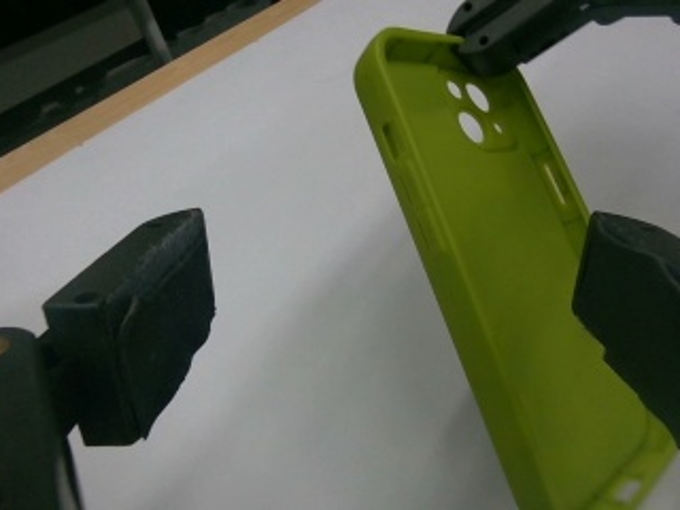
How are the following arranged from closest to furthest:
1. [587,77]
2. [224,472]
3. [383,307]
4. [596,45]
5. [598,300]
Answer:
[598,300]
[224,472]
[383,307]
[587,77]
[596,45]

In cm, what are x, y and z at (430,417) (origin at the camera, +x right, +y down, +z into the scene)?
(3.7, 6.6, 18.5)

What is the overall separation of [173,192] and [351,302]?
161mm

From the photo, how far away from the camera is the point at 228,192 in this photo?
30.7 centimetres

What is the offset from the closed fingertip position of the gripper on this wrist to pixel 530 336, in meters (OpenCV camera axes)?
(0.044, 0.023, 0.028)

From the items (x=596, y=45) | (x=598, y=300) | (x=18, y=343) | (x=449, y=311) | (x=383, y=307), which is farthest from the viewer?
(x=596, y=45)

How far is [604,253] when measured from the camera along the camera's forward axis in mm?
88

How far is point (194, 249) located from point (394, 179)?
62mm

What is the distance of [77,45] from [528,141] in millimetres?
1817

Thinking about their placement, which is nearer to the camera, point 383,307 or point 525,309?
point 525,309

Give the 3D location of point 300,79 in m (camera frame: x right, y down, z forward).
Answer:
(-0.033, -0.151, 0.400)

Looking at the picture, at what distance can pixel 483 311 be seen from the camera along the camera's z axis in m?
0.120

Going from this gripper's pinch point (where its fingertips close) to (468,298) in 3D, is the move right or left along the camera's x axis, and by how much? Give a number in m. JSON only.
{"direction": "right", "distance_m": 0.019}

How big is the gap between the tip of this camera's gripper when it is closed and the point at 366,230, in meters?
0.153

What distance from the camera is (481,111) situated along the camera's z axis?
0.168 m

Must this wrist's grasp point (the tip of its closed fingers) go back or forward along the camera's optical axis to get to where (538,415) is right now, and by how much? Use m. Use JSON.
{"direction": "forward", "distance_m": 0.019}

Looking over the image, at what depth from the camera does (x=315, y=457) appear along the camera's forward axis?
182 mm

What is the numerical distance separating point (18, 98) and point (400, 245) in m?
1.728

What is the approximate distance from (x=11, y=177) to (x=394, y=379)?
14.78 inches

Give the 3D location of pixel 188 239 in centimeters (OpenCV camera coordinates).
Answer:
(-2.9, -0.3, 9.1)

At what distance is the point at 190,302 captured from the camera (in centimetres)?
9.1

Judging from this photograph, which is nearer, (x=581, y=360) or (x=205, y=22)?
(x=581, y=360)

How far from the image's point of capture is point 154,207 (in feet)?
1.014

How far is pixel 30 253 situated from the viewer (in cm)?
29.6

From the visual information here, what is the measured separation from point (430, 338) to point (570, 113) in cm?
20.5

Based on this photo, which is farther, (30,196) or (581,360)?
(30,196)

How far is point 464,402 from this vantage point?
0.612ft
